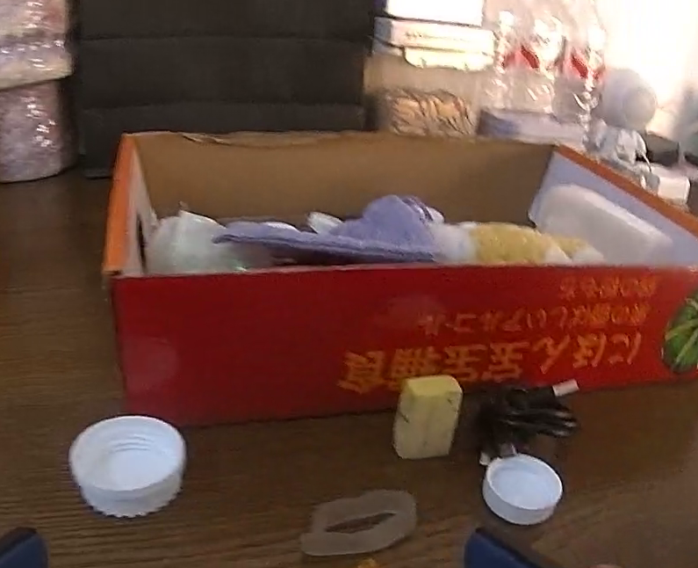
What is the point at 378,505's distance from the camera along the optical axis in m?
0.221

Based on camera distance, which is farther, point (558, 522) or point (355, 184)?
point (355, 184)

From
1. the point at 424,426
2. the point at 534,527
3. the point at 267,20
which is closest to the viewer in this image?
the point at 534,527

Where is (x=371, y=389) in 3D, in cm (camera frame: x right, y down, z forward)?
(1.0, 4.4, 27.2)

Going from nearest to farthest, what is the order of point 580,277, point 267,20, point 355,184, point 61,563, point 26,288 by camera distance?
point 61,563 < point 580,277 < point 26,288 < point 355,184 < point 267,20

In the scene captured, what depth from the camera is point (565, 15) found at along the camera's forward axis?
2.333 feet

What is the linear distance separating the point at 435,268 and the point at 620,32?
2.272ft

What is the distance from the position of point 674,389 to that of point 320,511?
21.7 cm

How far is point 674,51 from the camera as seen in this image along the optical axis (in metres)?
0.796

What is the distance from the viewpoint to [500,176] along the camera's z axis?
1.658 feet

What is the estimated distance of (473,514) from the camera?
23.0cm

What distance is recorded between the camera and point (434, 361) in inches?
10.79

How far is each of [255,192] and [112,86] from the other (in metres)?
0.203

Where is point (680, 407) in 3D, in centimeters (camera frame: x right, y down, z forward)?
(17.5, 5.8, 30.7)

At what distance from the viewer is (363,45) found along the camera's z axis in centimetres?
57.7

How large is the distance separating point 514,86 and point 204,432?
58.8 centimetres

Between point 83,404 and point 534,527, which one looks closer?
point 534,527

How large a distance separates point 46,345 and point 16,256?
0.428 feet

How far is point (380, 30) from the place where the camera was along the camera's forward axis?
0.565m

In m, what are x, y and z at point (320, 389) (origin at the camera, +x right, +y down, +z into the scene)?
(-0.011, 0.043, 0.265)

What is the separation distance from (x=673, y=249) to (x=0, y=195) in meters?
0.528

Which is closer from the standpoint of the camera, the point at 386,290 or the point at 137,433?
the point at 137,433

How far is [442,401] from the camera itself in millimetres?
247
